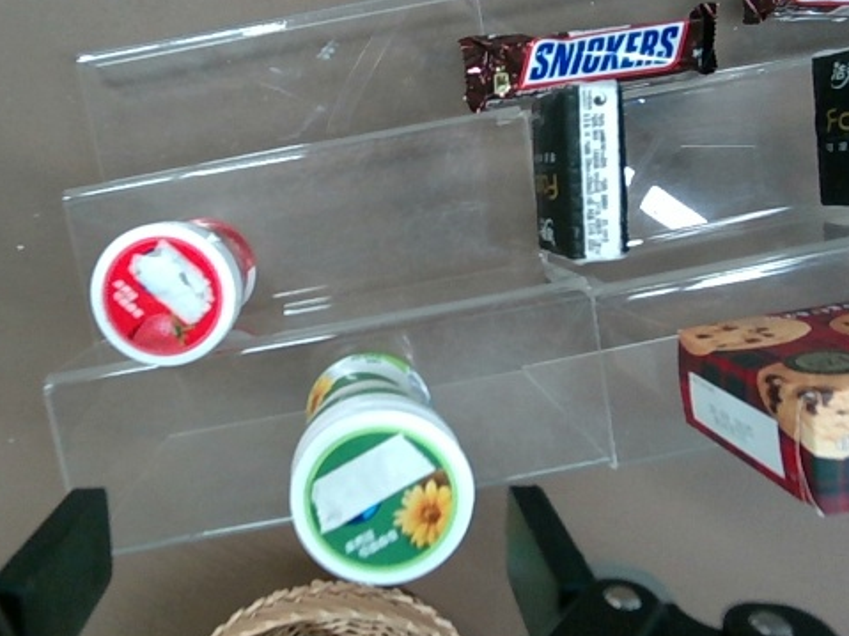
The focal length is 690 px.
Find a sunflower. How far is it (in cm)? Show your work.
Location: (422, 516)
Edges: (411, 538), (438, 486)
Span in pixels = √((438 - 411)² + (538 - 486)²) = 59 px
Physical span ≈ 1.8 cm
Distance = focal length · physical span / span in pixels = 690 · 1.8 / 59 = 21.1 cm
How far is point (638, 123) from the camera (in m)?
0.40
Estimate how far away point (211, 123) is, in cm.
41.8
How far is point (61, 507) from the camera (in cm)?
12.9
